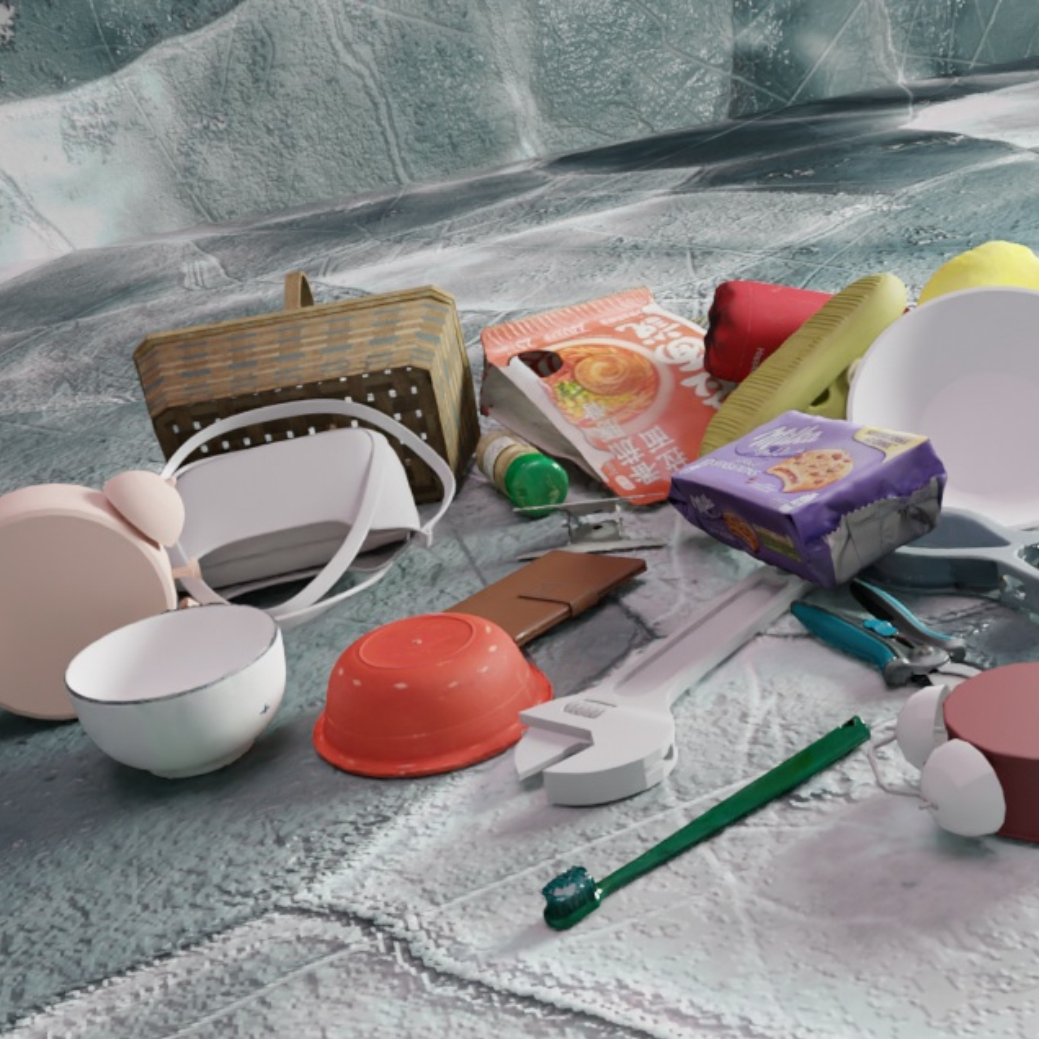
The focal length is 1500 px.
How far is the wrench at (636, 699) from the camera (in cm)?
79.2
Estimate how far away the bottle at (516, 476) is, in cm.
109.1
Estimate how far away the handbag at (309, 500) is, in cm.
98.5
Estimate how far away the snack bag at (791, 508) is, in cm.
87.9
